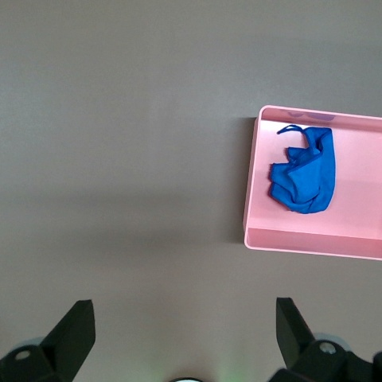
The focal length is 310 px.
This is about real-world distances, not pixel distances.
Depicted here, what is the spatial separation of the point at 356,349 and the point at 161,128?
0.633 metres

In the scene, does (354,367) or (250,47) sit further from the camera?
(250,47)

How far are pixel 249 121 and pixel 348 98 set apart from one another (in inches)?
7.62

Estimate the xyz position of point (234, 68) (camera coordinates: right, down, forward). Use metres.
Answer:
(0.082, -0.232, 0.576)

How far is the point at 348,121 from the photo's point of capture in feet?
1.731

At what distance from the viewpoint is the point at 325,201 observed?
0.584 m

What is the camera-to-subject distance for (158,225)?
0.632m

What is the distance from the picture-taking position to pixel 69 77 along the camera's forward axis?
1.953 ft

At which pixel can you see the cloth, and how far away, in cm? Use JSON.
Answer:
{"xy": [305, 179], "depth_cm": 55.9}

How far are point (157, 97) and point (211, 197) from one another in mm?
219

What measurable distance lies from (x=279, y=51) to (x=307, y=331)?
22.21 inches

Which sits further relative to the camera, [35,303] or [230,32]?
[35,303]

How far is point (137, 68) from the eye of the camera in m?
0.586

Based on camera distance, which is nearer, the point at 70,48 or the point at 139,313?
the point at 70,48

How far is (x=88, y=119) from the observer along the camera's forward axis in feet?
1.987

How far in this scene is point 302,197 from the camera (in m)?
0.565

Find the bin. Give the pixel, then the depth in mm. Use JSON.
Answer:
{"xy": [331, 243], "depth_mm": 575}

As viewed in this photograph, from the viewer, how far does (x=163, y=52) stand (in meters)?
0.579

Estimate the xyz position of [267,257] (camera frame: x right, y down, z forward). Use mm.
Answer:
(158, 138, 631)
